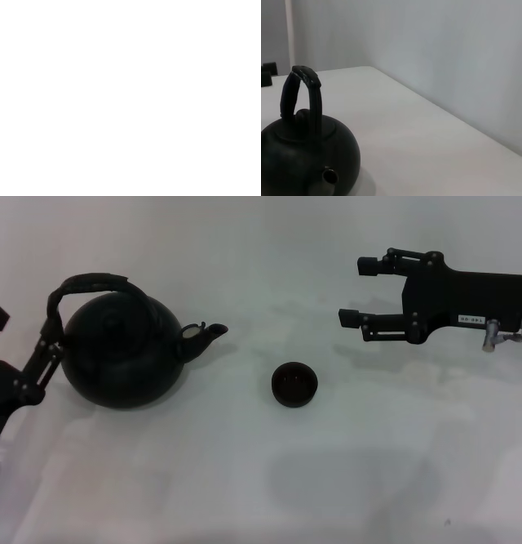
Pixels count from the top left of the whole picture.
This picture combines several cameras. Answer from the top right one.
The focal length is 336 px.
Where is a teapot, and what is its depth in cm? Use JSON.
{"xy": [305, 156], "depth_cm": 34.7}
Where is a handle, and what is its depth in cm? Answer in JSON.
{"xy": [315, 103], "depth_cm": 34.4}
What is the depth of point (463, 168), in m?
0.448
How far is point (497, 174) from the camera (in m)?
0.434
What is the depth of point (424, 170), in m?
0.444
